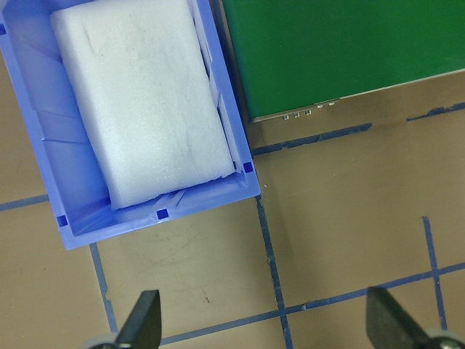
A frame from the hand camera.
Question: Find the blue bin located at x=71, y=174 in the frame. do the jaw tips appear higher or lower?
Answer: lower

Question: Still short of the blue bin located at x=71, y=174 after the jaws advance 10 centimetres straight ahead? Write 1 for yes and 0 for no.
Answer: 1

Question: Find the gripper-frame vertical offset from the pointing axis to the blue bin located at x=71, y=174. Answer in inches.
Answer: 1.5 inches up

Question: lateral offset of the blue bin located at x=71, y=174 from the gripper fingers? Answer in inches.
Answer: 7.4 inches left

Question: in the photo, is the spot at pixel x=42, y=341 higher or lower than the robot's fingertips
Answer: lower

